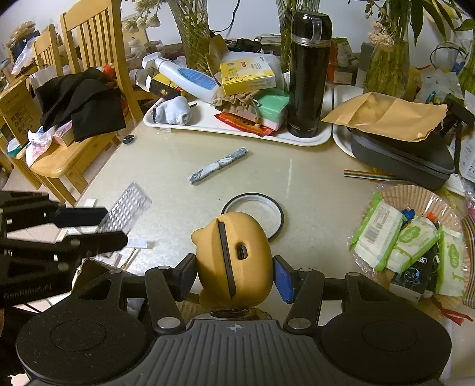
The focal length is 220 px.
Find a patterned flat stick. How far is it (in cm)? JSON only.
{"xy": [218, 166], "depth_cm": 37.0}
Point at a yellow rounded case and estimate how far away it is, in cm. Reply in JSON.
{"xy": [234, 261], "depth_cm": 12.7}
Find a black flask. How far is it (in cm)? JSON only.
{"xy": [307, 74], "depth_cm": 29.4}
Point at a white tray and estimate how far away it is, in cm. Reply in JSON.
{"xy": [210, 124], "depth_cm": 44.5}
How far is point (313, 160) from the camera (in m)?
0.368
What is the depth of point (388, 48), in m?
0.215
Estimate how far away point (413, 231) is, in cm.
23.3
